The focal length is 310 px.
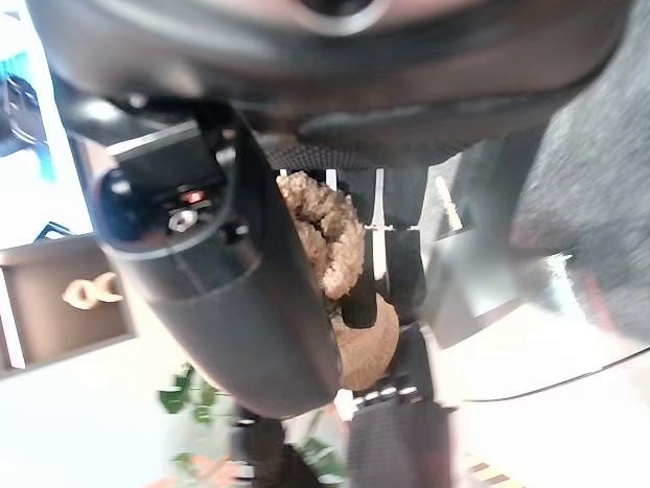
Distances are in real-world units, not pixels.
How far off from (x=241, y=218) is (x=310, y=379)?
0.057 meters

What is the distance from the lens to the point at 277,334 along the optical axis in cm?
7.1

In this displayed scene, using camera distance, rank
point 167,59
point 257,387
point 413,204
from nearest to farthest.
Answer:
point 167,59 → point 257,387 → point 413,204

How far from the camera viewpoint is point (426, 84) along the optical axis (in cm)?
5.0

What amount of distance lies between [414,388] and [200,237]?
0.210 meters

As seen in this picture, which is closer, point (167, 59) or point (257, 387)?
point (167, 59)

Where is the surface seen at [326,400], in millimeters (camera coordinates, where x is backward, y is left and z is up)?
(-102, 0, -52)

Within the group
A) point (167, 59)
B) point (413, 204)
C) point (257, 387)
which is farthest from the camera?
point (413, 204)

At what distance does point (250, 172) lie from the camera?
0.188ft

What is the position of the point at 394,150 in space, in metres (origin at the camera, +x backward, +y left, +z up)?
(-0.077, -0.017, 0.022)

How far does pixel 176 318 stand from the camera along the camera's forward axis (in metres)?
0.063

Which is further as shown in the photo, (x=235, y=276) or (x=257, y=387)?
(x=257, y=387)

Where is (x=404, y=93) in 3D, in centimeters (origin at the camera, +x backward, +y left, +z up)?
(-5.1, -1.3, 2.4)

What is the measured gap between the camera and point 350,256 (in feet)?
0.380

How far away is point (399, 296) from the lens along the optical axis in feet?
0.450

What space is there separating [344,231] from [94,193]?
79mm

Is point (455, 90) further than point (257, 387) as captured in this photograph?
No

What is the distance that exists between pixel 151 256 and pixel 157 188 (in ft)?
0.042

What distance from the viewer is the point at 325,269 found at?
4.51 inches

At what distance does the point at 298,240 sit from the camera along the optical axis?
0.249ft

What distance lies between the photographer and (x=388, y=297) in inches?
5.73

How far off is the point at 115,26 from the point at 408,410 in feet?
0.769

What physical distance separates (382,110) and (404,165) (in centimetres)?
3.7
